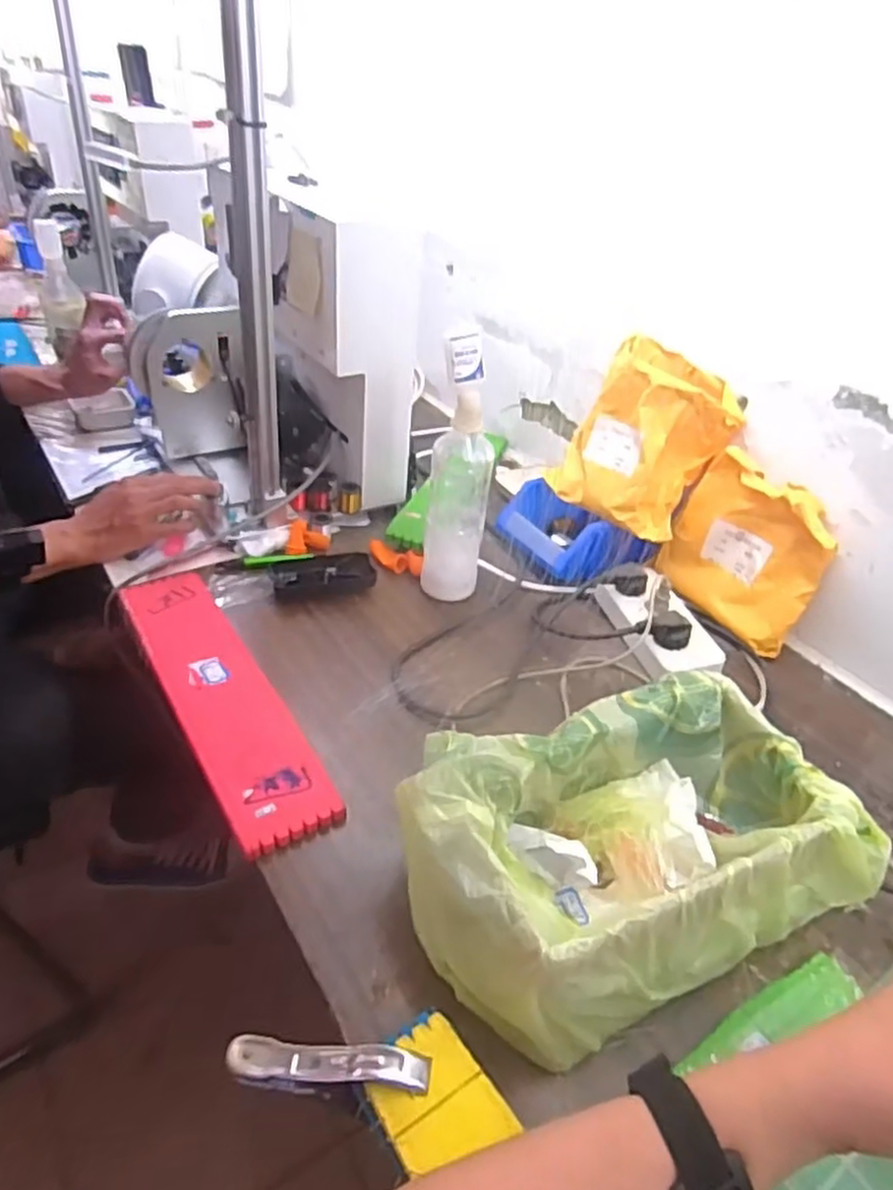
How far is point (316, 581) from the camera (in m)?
0.778
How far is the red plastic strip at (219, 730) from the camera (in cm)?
64.8
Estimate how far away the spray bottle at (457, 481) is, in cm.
72.6
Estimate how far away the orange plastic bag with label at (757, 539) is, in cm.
76.0
